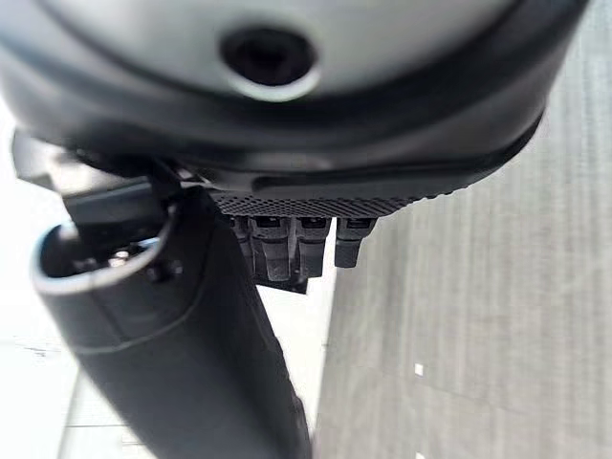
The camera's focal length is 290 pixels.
Of the spot at pixel (351,184) and the spot at pixel (141,39), the one with the larger depth is the spot at pixel (351,184).
The z-distance from the camera to the spot at pixel (104,32) is 37 mm.
The spot at pixel (415,58) sits 43 mm from the camera.
The image puts the spot at pixel (85,264) at a depth of 50 mm.
The camera is separated from the spot at pixel (84,218) by 48 mm.
